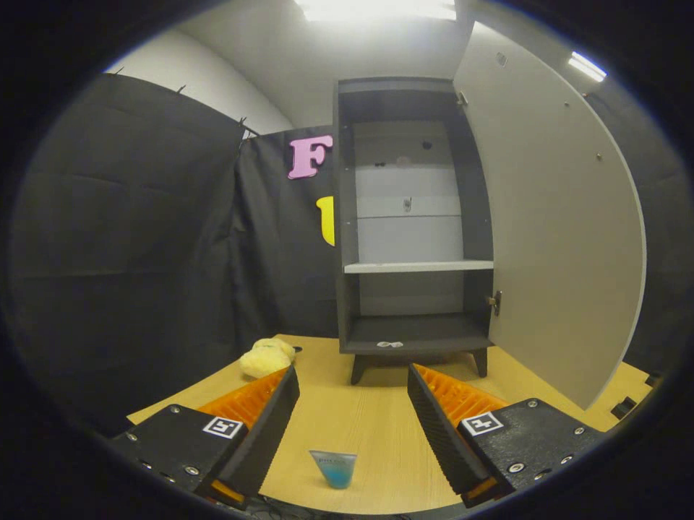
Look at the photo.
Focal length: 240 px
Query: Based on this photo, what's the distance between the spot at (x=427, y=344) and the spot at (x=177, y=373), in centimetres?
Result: 95.1 cm.
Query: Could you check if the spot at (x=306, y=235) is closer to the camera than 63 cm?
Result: Nope.
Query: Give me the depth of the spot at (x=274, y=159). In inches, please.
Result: 48.8 in.
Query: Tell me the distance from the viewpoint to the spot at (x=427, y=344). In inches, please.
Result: 17.3 in.
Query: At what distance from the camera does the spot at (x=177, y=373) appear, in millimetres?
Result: 670 mm.
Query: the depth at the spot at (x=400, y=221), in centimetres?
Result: 74.0 cm.
